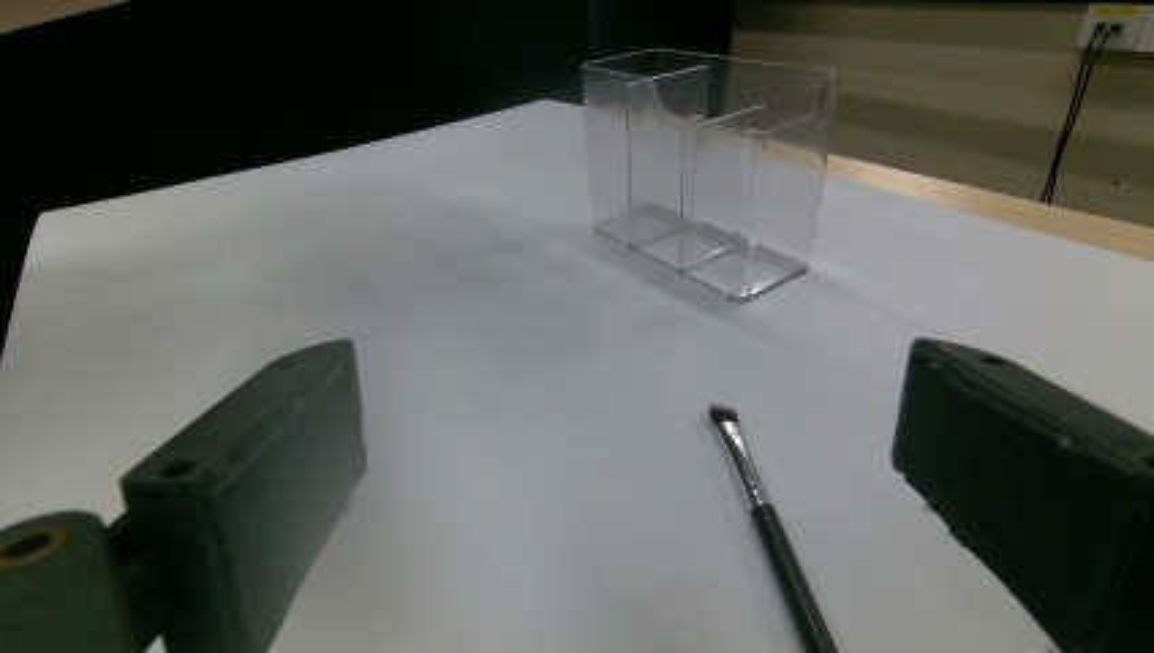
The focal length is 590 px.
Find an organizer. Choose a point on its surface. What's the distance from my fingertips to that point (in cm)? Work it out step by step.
Where the fingertips would meet: at (622, 360), depth ≈ 11.2 cm
Organizer: at (706, 126), depth ≈ 26.4 cm
Forward = object depth − fingertip depth = 26.4 − 11.2 = 15.2 cm
Right of the fingertips ≈ 4.9 cm
Down from the fingertips ≈ -9.5 cm
Straight-line distance = √(forward² + right² + down²) = √(15.2² + 4.9² + (-9.5)²) = 18.6 cm
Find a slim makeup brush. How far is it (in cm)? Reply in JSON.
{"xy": [722, 414], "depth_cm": 22.2}
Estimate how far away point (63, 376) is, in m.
0.288
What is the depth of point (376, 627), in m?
0.168
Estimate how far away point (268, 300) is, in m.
0.339
